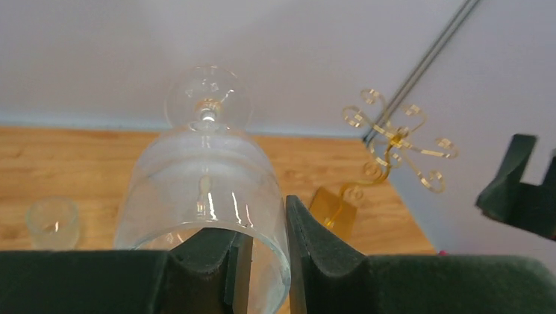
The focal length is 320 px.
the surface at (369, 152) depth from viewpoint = 116 cm.
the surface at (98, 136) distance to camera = 76 cm.
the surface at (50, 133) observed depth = 72 cm.
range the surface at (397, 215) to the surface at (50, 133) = 94 cm.
